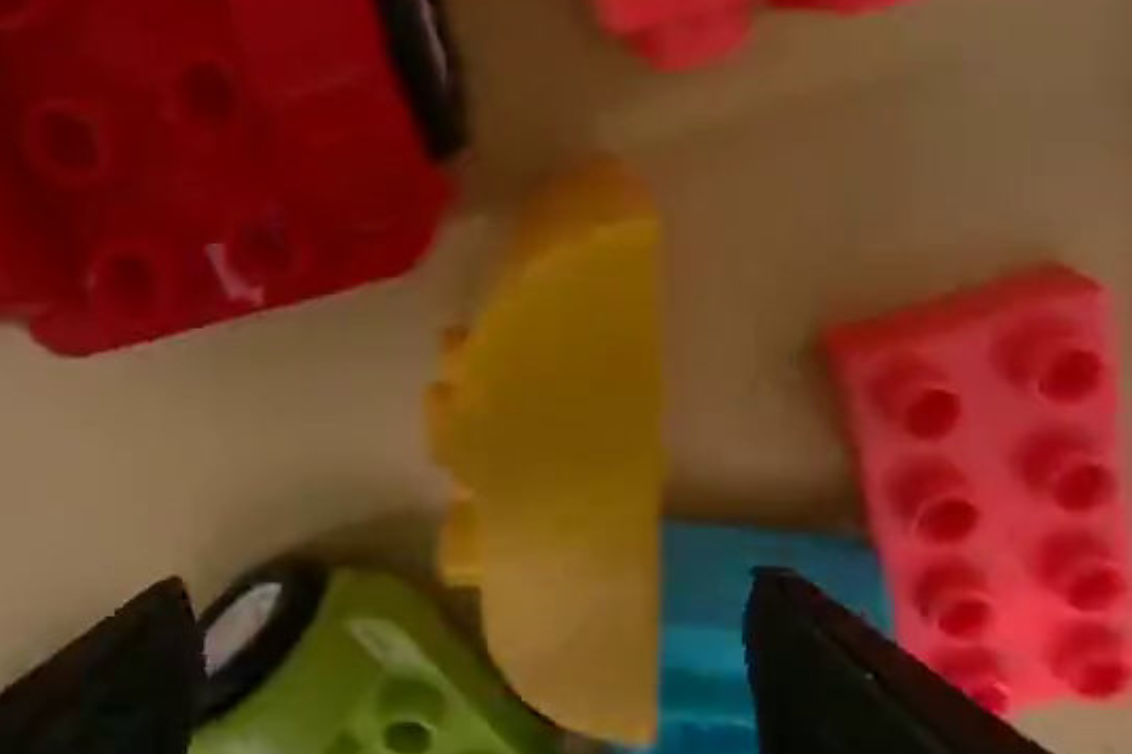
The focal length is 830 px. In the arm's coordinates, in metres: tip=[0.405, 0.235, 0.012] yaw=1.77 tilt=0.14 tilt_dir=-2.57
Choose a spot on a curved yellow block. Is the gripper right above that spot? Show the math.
Curved yellow block: pixel (571, 460)
Going straight down, the gripper lands at: (476, 613)
Error right in the image ≈ 0.010 m
Error up in the image ≈ 0.020 m
Image right, in the arm's axes = (cos(yaw), sin(yaw)) = (cos(1.77), sin(1.77)) = (-0.198, 0.980)
Image up, in the arm's axes = (-sin(yaw), cos(yaw)) = (-0.980, -0.198)
Move = error right × image right + error up × image up = 0.010 × (-0.198, 0.980) + 0.020 × (-0.980, -0.198) = (-0.022, 0.006) m
Goal = tip + move = (0.405, 0.235) + (-0.022, 0.006) = (0.383, 0.241) m
Distance to move = √((-0.022)² + 0.006²) = 0.023 m
Lined up (within 0.02 m)? 0.023 ≥ 0.02, so no
